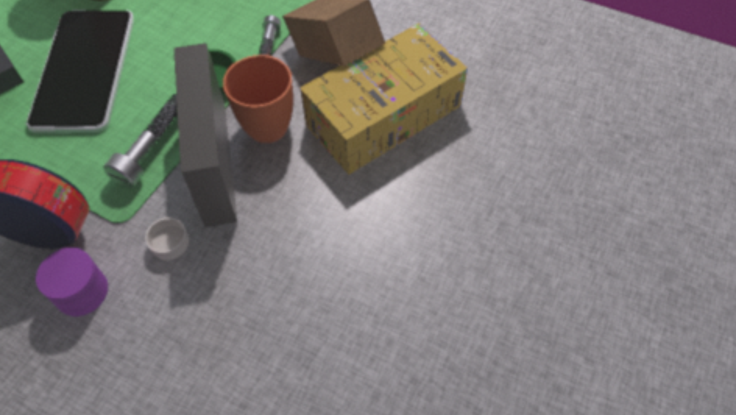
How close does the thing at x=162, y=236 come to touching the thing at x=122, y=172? about 0.043 m
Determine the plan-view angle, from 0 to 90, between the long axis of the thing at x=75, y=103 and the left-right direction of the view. about 89 deg
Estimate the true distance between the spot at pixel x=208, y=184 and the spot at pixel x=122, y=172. about 0.096 m
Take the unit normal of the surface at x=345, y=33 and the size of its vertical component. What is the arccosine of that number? about 55 deg
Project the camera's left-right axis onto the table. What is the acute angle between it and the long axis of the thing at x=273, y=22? about 84 deg
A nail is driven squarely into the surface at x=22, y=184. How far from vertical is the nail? about 21 deg
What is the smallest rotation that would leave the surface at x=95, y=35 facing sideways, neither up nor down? about 90 deg
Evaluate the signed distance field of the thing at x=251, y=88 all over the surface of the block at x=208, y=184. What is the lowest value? about 0.008 m
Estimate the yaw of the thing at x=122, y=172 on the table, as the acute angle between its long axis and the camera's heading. about 26 deg
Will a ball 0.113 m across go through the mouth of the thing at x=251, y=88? no
